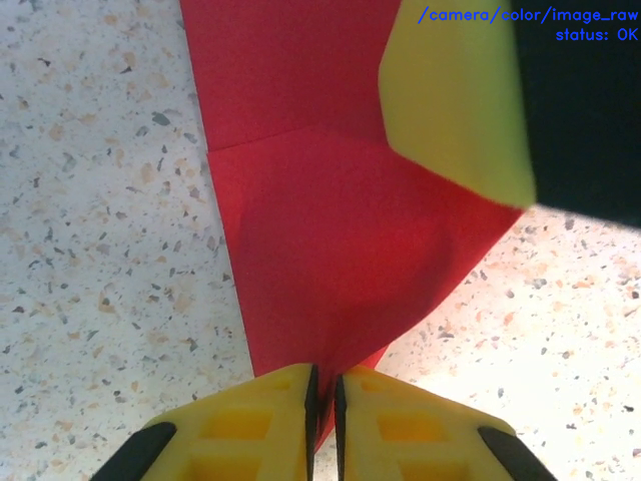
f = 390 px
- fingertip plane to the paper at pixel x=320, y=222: 0.027m
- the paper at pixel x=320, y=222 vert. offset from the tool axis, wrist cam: 0.030m up
